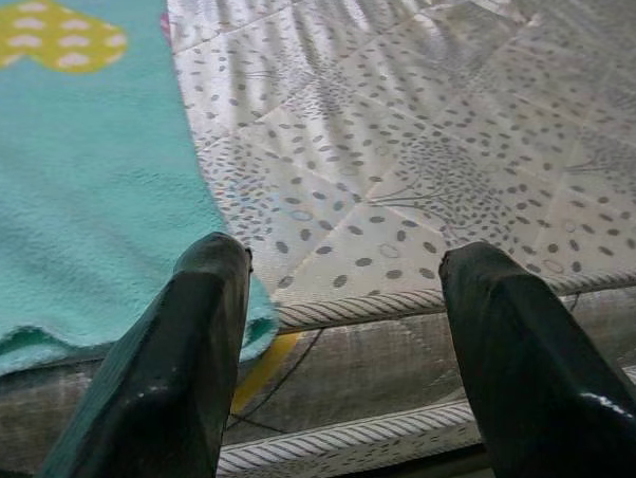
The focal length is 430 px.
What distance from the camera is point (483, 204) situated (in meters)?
0.270

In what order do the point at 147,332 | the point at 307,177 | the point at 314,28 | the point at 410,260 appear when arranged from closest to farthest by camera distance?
1. the point at 147,332
2. the point at 410,260
3. the point at 307,177
4. the point at 314,28

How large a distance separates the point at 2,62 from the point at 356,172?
24.5cm

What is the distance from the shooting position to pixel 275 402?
201mm

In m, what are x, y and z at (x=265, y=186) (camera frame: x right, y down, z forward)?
(-0.030, -0.030, 0.252)

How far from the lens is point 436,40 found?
1.381 ft

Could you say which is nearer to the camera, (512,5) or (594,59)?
(594,59)

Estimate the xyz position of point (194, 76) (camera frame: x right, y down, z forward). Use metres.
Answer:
(-0.090, -0.119, 0.314)

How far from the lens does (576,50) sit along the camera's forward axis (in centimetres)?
46.1

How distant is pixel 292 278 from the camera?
212 millimetres

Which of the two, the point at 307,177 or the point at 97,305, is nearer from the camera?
the point at 97,305

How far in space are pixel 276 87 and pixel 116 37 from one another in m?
0.129

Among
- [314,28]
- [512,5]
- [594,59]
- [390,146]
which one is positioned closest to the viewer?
[390,146]

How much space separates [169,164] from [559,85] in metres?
0.360

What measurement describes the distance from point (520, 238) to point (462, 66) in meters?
0.208

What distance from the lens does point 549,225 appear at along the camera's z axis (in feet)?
0.882

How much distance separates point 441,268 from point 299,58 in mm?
295

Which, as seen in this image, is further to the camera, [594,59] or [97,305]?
[594,59]

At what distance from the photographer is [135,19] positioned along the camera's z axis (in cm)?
35.0

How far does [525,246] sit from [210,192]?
18.4cm

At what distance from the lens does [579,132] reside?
34.9 cm

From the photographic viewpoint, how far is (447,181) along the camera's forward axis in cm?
28.0

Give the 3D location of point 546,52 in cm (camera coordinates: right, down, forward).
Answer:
(23.7, -19.3, 44.6)
